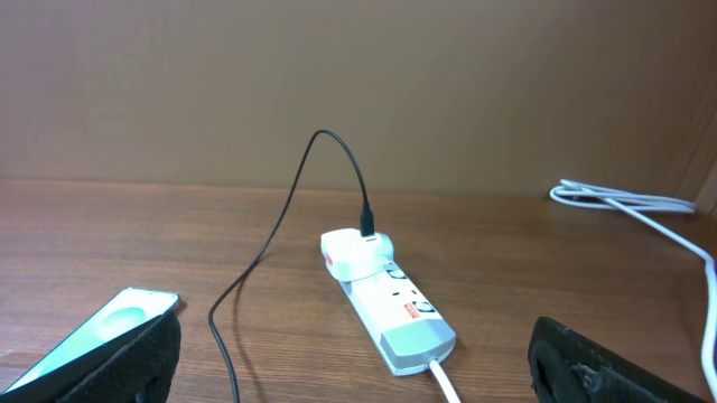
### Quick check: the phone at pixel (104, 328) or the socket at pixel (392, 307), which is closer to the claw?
the socket

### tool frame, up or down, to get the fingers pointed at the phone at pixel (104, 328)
down

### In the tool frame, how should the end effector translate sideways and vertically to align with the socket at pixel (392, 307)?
0.034 m right, 0.162 m down

